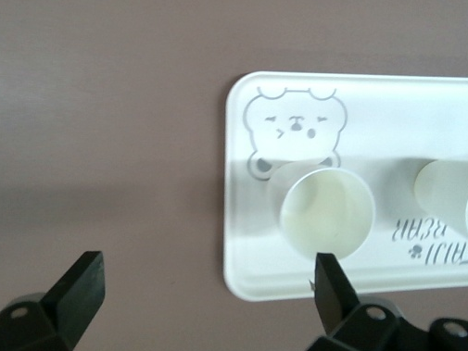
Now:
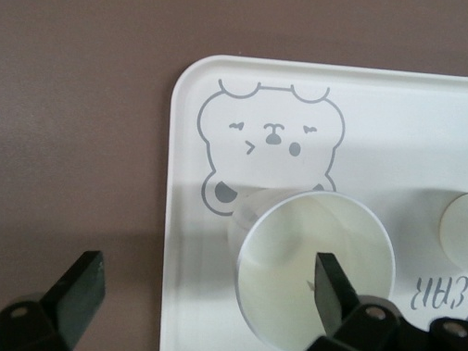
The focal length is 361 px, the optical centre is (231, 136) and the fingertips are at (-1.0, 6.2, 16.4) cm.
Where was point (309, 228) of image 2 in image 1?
[322, 189]
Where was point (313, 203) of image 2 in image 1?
[324, 174]
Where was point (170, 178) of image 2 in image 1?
[227, 157]
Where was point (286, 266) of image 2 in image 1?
[307, 212]
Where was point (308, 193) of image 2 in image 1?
[320, 169]
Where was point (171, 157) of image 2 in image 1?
[228, 143]
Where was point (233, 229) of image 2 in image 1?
[269, 189]
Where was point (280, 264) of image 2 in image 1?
[302, 211]
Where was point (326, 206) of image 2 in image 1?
[333, 176]
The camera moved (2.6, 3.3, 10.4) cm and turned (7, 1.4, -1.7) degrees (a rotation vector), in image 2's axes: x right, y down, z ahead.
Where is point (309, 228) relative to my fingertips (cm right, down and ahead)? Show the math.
In image 1: (322, 189)
Lens distortion: small
With the camera's turn undone = (322, 189) rotated by (-7, -1.4, 1.7) degrees = (313, 237)
Shift in y = 237 - 228 = 9 px, too small to triangulate
Depth: about 24.0 cm
Right of the camera = (x - centre x) * depth / focal length = (309 - 231) * 24.0 / 361 = 5.2 cm
Down from the camera = (y - centre y) * depth / focal length = (228 - 136) * 24.0 / 361 = 6.1 cm
From the fingertips = (right, down, depth) - fingertips = (5.2, 6.1, 24.0) - (-1.0, 6.2, 16.4) = (6.2, -0.1, 7.6) cm
Between the fingers? no
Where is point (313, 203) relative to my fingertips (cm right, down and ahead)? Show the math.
In image 1: (324, 174)
Lens distortion: small, but the point shifts too little to triangulate reliably
Depth: about 23.1 cm
Right of the camera = (x - centre x) * depth / focal length = (313 - 231) * 23.1 / 361 = 5.2 cm
Down from the camera = (y - centre y) * depth / focal length = (203 - 136) * 23.1 / 361 = 4.3 cm
From the fingertips = (right, down, depth) - fingertips = (5.2, 4.3, 23.1) - (-1.0, 6.2, 16.4) = (6.2, -1.9, 6.7) cm
Between the fingers? no
